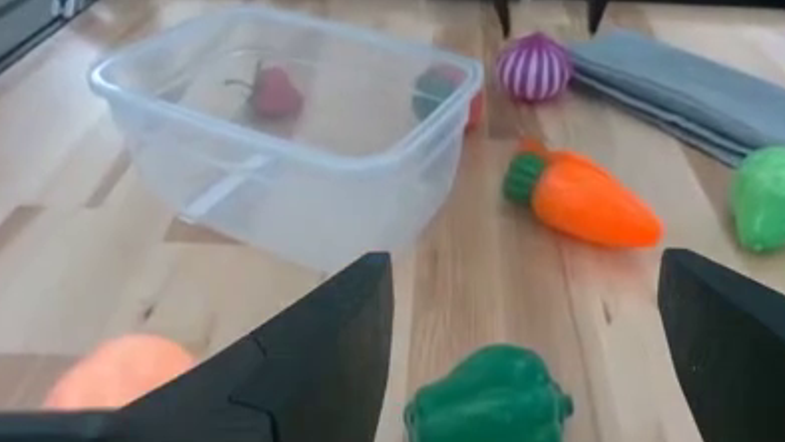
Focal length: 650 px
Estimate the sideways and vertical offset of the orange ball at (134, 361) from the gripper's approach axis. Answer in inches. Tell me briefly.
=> Move 4.9 inches left and 3.3 inches down.
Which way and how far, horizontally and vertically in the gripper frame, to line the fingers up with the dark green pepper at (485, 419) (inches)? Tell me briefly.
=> Go 0.2 inches left and 4.0 inches down.
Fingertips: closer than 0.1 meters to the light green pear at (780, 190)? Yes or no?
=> No
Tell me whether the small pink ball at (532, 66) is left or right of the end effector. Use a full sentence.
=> To line up with the small pink ball at (532, 66), the gripper must shift right.
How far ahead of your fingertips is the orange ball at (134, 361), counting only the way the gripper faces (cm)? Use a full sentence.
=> Projected onto the approach axis, the distance from the fingertips to the orange ball at (134, 361) comes to 8.6 centimeters.
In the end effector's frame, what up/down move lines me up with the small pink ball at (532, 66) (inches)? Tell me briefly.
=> Move the gripper 1.7 inches down.
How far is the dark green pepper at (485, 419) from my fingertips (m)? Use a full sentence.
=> The distance separating the dark green pepper at (485, 419) from the fingertips is 0.127 meters.
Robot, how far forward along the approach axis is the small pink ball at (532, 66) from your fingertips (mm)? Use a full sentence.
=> The approach-axis offset between the TCP and the small pink ball at (532, 66) is 367 millimeters.
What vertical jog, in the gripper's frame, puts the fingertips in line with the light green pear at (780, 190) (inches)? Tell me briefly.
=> It's 3.1 inches down.
